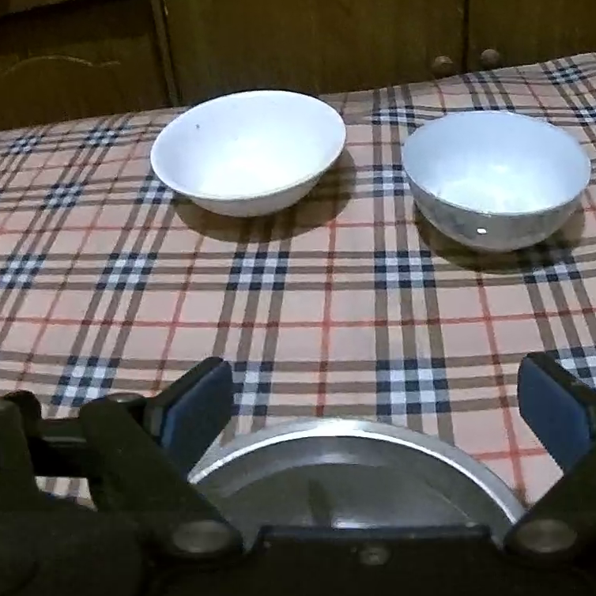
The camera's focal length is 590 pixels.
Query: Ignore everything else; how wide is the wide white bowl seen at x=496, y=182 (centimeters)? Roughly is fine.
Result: approximately 13 centimeters
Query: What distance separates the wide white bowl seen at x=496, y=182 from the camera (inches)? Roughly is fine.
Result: approximately 18 inches
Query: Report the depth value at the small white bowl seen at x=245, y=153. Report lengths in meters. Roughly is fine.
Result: approximately 0.50 meters
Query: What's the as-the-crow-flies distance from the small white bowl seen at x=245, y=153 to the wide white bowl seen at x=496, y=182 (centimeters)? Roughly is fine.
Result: approximately 21 centimeters
